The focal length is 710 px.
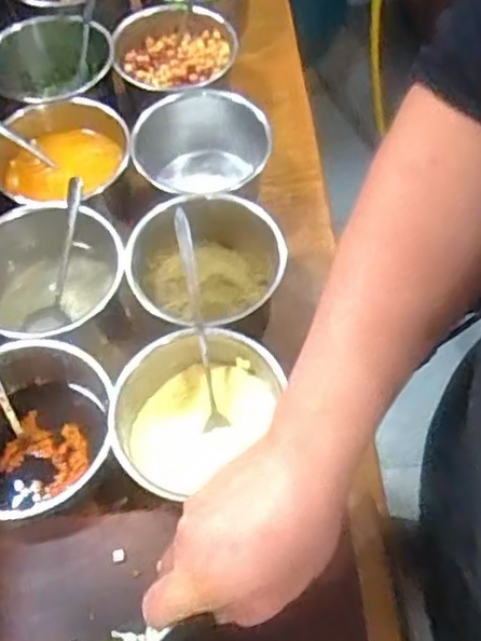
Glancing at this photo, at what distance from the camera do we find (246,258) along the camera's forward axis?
0.666 m

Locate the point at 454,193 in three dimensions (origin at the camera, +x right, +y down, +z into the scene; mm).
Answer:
(116, -69, 378)

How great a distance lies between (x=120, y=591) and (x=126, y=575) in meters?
0.011

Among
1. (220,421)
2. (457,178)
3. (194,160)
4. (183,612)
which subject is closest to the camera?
(457,178)

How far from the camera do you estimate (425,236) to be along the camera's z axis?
1.266 feet

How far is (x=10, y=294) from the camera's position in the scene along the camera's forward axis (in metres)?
0.678

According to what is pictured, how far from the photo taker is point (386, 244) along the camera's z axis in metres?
0.393

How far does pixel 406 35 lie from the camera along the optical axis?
160.7cm

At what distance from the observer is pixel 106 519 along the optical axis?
0.542 metres

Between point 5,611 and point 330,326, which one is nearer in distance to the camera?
point 330,326

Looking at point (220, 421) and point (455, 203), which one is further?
point (220, 421)

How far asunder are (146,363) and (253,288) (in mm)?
133

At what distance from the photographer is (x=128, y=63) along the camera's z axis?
752 mm

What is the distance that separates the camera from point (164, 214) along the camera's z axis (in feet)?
2.133

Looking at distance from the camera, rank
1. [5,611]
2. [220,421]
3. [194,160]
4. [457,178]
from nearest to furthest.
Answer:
[457,178]
[5,611]
[220,421]
[194,160]

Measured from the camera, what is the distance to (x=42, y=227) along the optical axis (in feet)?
2.147

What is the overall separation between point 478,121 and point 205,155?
1.395 ft

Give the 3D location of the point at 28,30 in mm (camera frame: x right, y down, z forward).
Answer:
(-226, -309, 754)

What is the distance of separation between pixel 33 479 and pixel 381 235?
353 millimetres

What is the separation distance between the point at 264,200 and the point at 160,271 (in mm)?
152

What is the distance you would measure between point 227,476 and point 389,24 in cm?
146.2

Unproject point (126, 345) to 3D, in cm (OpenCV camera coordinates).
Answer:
(-10.2, 2.2, 65.5)
